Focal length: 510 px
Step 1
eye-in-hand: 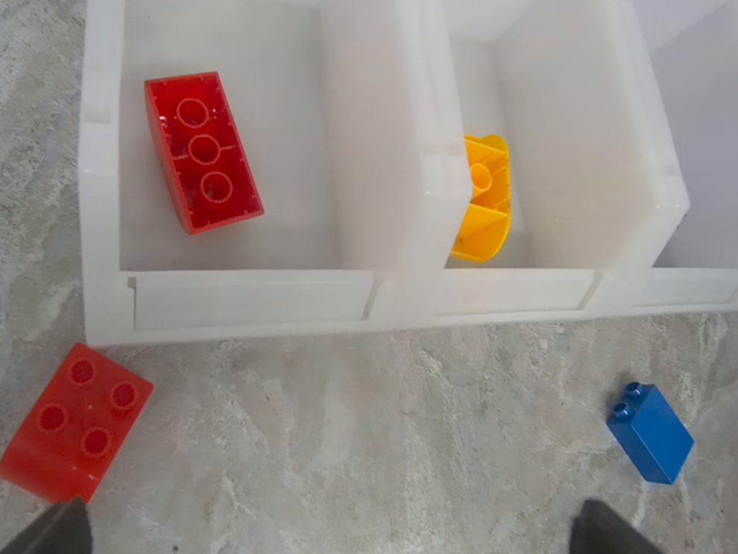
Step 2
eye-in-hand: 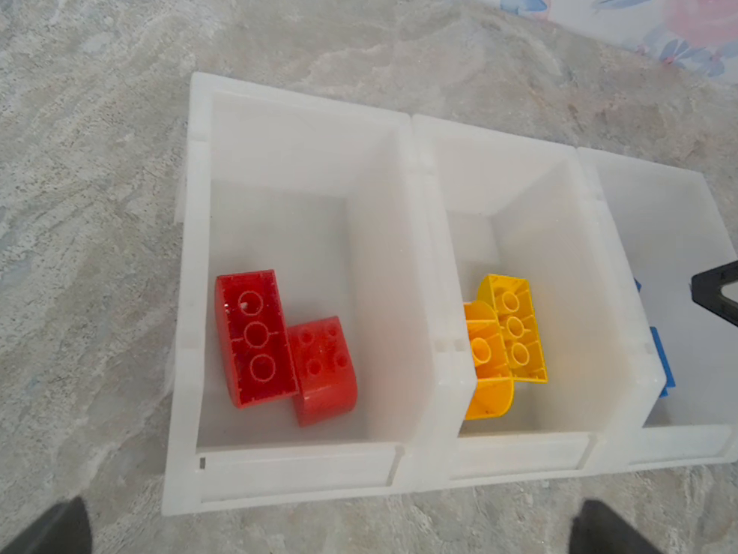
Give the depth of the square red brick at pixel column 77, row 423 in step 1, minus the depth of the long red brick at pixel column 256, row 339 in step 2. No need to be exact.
-9 cm.
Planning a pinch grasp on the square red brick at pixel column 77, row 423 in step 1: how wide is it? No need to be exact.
3 cm.
